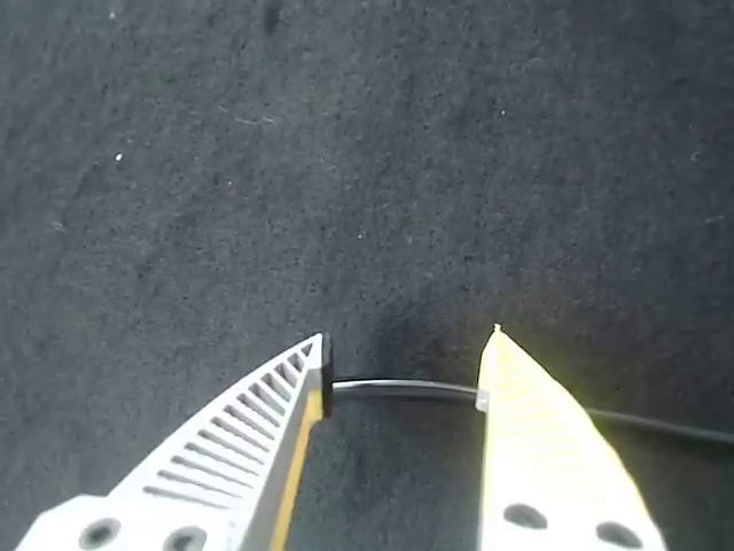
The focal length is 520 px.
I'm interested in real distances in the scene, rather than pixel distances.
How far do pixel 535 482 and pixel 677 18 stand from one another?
11.7cm

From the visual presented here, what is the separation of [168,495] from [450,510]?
0.266ft

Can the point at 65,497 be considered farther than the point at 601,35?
Yes

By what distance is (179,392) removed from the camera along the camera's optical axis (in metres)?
0.153

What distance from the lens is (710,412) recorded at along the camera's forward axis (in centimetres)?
12.2

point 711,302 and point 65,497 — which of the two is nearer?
point 711,302

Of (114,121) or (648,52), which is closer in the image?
(648,52)

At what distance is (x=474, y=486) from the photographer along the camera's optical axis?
13.3 centimetres

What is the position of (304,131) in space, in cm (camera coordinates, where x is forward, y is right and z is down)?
(14.8, -1.4, -3.9)

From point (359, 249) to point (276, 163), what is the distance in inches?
1.37

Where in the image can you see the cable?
(403,389)

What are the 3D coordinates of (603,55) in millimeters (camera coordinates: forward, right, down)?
(131, 62, -53)

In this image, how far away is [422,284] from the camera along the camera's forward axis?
138 millimetres

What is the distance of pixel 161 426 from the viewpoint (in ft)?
0.507

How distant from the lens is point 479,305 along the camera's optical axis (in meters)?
0.135

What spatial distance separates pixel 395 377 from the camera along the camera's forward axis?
5.47 inches

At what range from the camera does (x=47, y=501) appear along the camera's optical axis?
0.532 ft

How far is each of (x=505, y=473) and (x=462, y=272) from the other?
2.43 inches
